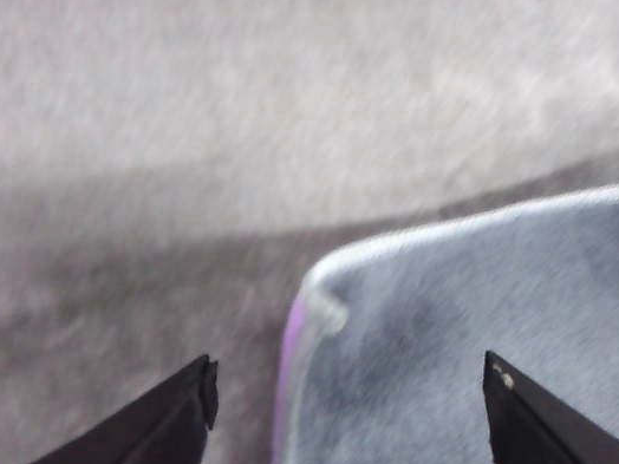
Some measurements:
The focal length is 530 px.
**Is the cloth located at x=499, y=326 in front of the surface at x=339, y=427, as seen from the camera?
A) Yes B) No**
B) No

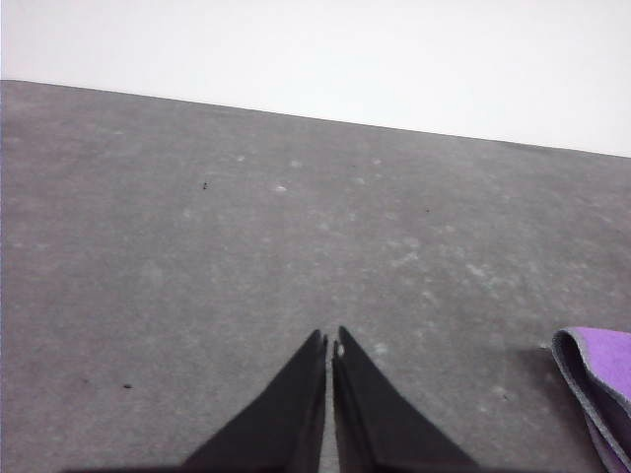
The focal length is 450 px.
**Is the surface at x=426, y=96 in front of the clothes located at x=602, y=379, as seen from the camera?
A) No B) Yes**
A) No

